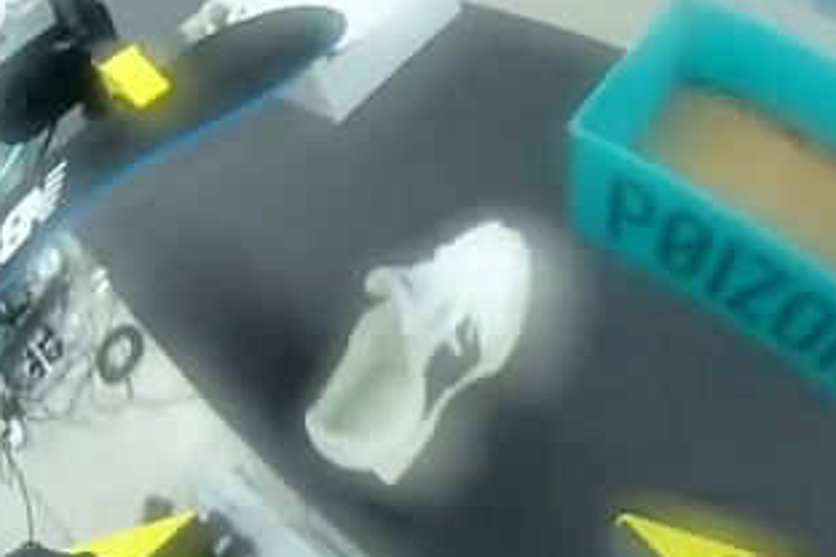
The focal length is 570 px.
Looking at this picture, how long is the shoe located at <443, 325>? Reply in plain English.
Judging from the image, the shoe located at <443, 325> is about 10.3 in long.
